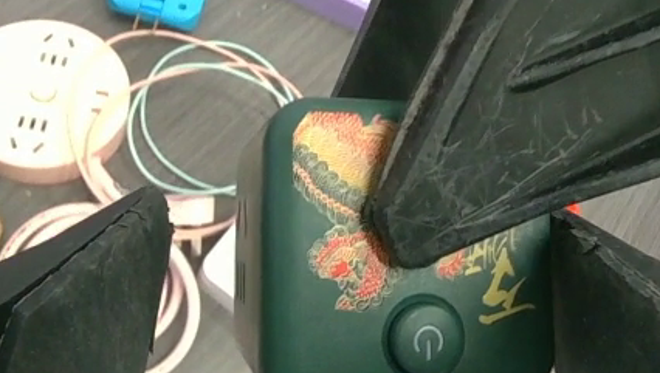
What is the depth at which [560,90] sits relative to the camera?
0.370 feet

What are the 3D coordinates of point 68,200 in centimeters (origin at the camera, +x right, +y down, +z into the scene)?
(-15.9, 0.8, 41.9)

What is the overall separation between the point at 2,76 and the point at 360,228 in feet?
1.172

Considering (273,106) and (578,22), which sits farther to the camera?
(273,106)

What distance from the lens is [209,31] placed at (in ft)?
1.603

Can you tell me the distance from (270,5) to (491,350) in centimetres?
43.0

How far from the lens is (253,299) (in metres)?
0.125

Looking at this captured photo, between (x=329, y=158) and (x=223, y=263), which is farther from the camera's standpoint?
(x=223, y=263)

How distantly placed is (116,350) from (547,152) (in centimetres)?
8.1

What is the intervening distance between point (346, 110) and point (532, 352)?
5.7cm

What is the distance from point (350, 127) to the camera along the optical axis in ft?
0.389

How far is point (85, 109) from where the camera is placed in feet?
1.354

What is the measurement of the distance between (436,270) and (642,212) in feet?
1.602

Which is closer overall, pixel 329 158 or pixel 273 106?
pixel 329 158

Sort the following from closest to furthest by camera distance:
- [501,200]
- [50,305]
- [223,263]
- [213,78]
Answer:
[50,305], [501,200], [223,263], [213,78]

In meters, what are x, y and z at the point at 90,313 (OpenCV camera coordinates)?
(-0.036, 0.019, 0.106)

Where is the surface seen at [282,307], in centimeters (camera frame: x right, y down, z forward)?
(-0.8, 2.0, 11.6)

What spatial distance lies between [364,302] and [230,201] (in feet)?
1.104

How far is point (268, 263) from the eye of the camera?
117 millimetres

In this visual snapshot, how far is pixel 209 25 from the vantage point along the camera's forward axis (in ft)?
1.610

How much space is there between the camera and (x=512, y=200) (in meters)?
0.115

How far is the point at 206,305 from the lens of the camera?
420 mm

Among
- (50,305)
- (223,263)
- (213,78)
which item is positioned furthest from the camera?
(213,78)
